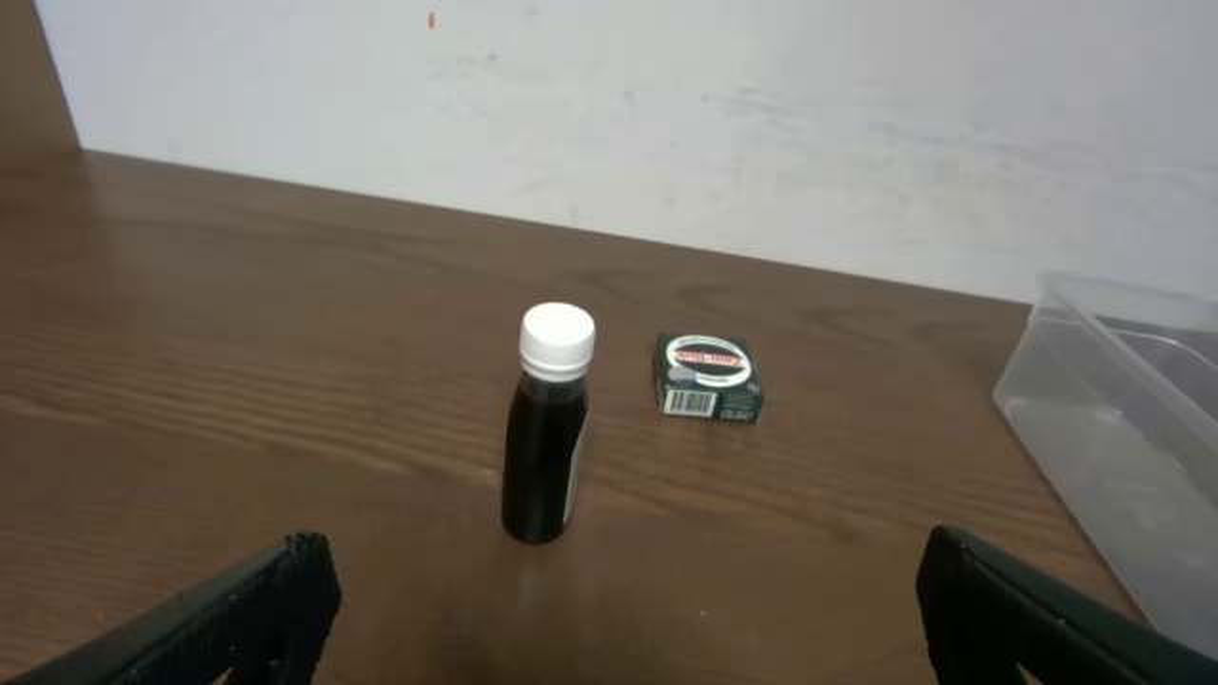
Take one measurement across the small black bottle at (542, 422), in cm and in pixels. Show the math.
Actual size ≈ 3.2 cm
Edges: (508, 419), (583, 427)
Size in the image = √((583 − 508)² + (427 − 419)²) = 75 px
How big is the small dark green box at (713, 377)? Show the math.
Actual size ≈ 6.6 cm
Edges: (655, 372), (760, 382)
Size in the image = √((760 − 655)² + (382 − 372)²) = 105 px
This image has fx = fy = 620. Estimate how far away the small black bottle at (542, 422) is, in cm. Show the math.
Depth = focal length × actual size ÷ size in the image = 620 × 3.2 ÷ 75 = 26.5 cm
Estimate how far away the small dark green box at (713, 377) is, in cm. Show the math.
Depth = focal length × actual size ÷ size in the image = 620 × 6.6 ÷ 105 = 39.0 cm
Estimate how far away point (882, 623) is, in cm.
28.5
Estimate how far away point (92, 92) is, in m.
0.57
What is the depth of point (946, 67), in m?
0.51
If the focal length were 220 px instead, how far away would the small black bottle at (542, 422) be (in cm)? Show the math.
Depth = focal length × actual size ÷ size in the image = 220 × 3.2 ÷ 75 = 9.4 cm
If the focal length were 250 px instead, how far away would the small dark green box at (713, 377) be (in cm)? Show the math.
Depth = focal length × actual size ÷ size in the image = 250 × 6.6 ÷ 105 = 15.7 cm
